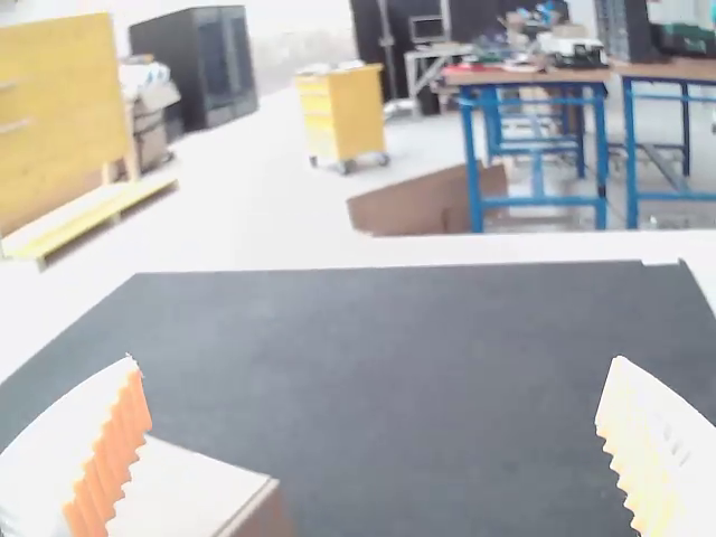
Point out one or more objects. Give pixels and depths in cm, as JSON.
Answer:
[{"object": "box", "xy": [197, 501], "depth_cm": 38.6}]

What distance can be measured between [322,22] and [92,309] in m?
6.903

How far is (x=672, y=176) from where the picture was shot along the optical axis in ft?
10.001

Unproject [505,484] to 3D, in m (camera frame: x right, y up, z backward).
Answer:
(0.120, -0.176, -0.497)

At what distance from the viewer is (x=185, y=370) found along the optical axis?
2.476 feet

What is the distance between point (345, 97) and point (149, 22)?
3.362 meters

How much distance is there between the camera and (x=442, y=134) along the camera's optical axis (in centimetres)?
555.7

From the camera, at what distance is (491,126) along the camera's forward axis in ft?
11.577

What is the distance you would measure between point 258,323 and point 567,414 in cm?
46.1

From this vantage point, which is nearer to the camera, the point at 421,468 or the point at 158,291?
the point at 421,468

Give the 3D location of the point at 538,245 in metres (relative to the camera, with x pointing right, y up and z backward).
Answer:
(0.293, 0.062, -1.015)

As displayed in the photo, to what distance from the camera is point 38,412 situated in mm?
681

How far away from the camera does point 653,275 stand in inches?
33.04

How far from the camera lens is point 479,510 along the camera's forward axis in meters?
0.472

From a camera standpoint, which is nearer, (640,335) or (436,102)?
(640,335)

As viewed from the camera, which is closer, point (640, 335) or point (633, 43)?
point (640, 335)

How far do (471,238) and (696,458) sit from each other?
1010 millimetres

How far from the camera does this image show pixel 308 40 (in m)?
7.160
